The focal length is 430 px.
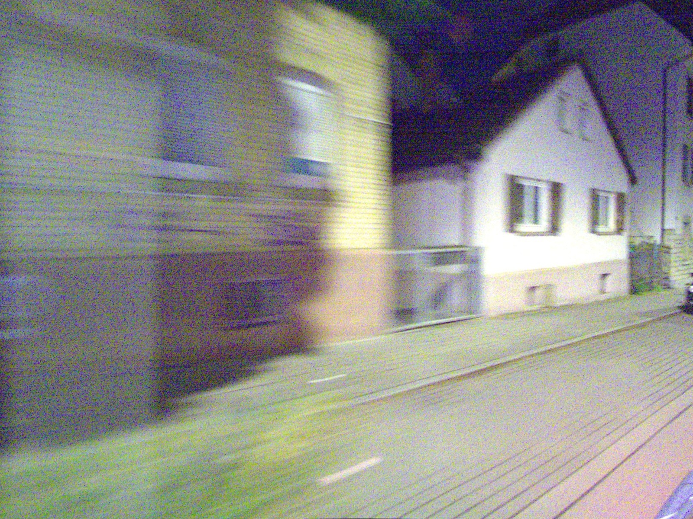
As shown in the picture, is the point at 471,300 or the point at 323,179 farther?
the point at 471,300

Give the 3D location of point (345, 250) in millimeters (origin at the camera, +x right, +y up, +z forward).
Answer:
(-7, 129, 6547)

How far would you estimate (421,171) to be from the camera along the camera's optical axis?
415 inches

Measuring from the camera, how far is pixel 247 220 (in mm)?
5682

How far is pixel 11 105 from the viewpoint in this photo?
418 cm

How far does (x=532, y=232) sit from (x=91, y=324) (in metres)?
9.36

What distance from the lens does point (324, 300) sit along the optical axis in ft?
21.0

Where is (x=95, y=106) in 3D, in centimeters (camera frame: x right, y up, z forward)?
(-103, 61, 180)

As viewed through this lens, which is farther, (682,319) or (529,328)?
(682,319)

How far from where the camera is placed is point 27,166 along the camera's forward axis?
14.1ft

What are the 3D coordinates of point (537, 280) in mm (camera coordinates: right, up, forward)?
(4735, -507, 10483)

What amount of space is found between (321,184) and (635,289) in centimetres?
1449

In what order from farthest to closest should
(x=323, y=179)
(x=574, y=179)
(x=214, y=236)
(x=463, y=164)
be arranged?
(x=574, y=179) → (x=463, y=164) → (x=323, y=179) → (x=214, y=236)

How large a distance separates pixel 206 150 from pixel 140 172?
3.05 feet

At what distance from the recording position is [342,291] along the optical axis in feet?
21.6

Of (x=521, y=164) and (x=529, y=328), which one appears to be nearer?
(x=529, y=328)

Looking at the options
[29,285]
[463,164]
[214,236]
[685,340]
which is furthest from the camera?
[463,164]

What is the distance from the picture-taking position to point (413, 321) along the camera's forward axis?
8.47 m

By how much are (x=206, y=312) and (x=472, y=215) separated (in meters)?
6.25

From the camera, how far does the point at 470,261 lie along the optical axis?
30.4ft

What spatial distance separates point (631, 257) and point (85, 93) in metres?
18.9

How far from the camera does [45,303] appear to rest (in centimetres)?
434

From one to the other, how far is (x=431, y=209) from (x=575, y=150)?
15.8 feet
